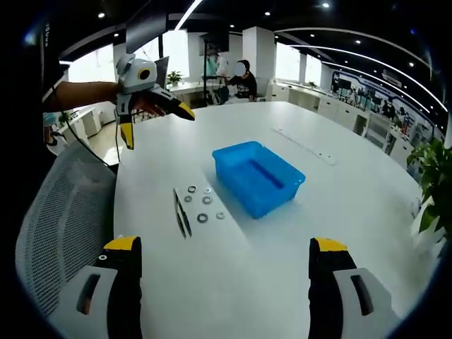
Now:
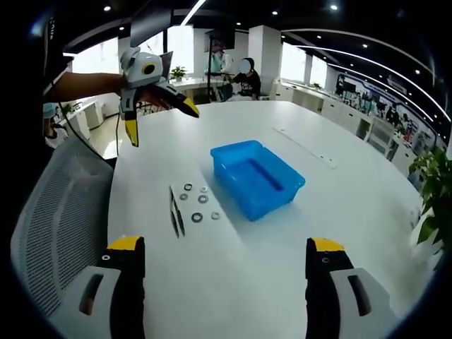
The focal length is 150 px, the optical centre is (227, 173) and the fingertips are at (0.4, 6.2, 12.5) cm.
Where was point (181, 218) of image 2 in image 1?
[187, 219]
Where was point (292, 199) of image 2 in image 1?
[294, 196]
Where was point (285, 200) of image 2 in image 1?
[287, 198]
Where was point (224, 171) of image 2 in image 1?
[227, 173]
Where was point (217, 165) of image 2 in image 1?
[220, 167]
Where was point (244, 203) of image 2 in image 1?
[247, 202]
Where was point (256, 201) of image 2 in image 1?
[259, 200]
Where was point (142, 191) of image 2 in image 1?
[145, 195]
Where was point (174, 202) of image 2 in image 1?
[179, 204]
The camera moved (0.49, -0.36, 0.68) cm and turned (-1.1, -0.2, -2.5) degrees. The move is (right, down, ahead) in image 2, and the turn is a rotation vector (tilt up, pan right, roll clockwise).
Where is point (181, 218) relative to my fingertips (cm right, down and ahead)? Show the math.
In image 1: (187, 219)
Lens distortion: small
Without the rotation = (187, 219) rotated by (1.1, 0.2, 2.5) degrees = (186, 214)
Shift in x = 186 - 181 = 5 px, too small to triangulate
Depth by eye: about 23.8 cm
Right of the camera: about -7.8 cm
Down from the camera: about 7.8 cm
From the fingertips = (right, down, depth) - fingertips = (-7.8, 7.8, 23.8) - (0.4, 6.2, 12.5) = (-8.2, 1.6, 11.3) cm
Is that point where the fingertips would close? no
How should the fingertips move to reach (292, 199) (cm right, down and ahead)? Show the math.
In image 1: (294, 196)
Lens distortion: small
Without the rotation = (294, 196) rotated by (1.1, 0.2, 2.5) degrees = (293, 196)
Shift in y = 196 - 199 = -3 px, too small to triangulate
Depth by eye: about 27.0 cm
Right of the camera: about 12.8 cm
Down from the camera: about 5.2 cm
From the fingertips = (right, down, depth) - fingertips = (12.8, 5.2, 27.0) - (0.4, 6.2, 12.5) = (12.4, -1.0, 14.5) cm
Is that point where the fingertips would close? no
